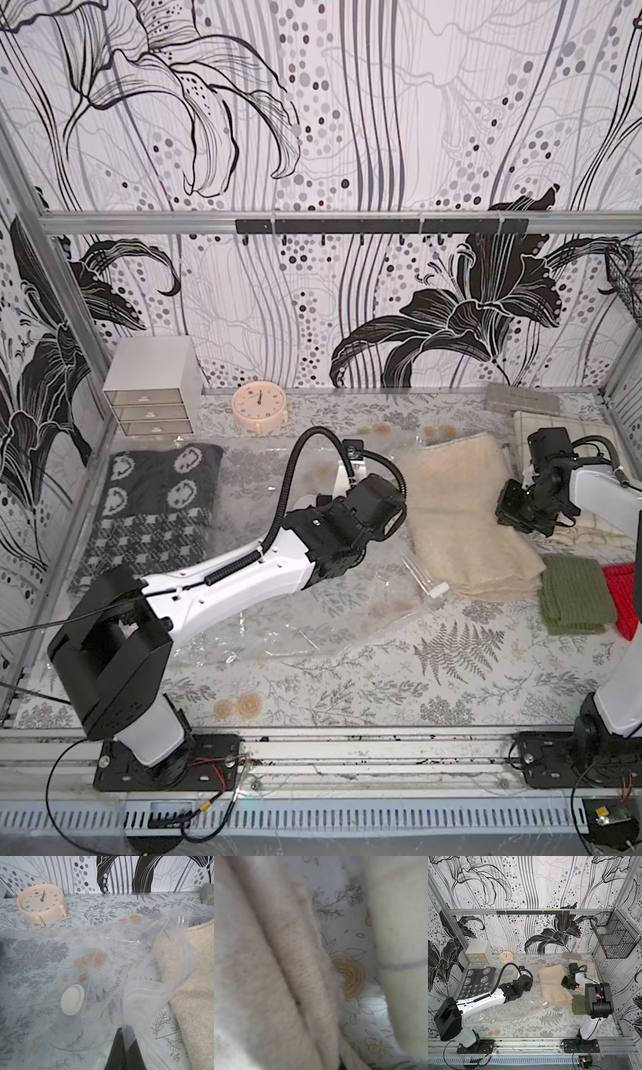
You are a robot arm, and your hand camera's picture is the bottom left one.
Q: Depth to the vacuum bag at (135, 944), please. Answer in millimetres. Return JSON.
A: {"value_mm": 334}
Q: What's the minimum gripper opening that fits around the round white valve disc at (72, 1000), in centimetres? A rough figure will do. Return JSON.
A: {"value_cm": 5}
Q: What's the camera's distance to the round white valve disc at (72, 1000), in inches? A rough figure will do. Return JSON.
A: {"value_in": 10}
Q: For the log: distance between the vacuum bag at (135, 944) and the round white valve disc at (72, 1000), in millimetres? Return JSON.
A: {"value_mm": 203}
